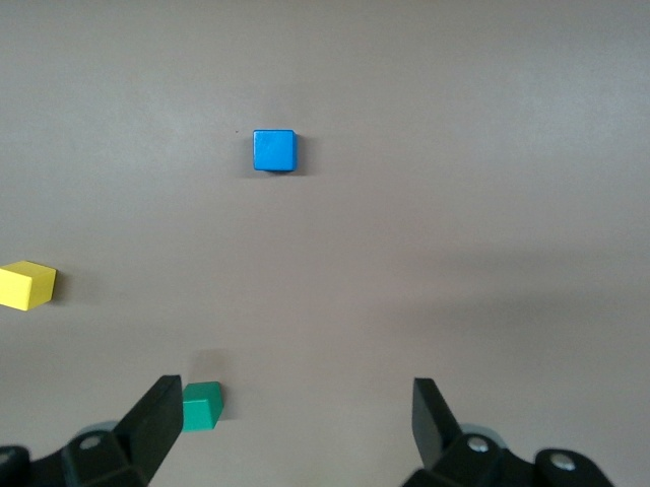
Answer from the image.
**Does the blue block at (275, 151) measure less than 27 millimeters from side to side? Reply YES or NO.**
NO.

**what is distance of the blue block at (275, 151) to the camera**
In this image, the depth of the blue block at (275, 151) is roughly 483 millimeters.

**Estimate the camera's range to the yellow block at (25, 284).**
Seen from the camera, the yellow block at (25, 284) lies at a depth of 518 millimeters.

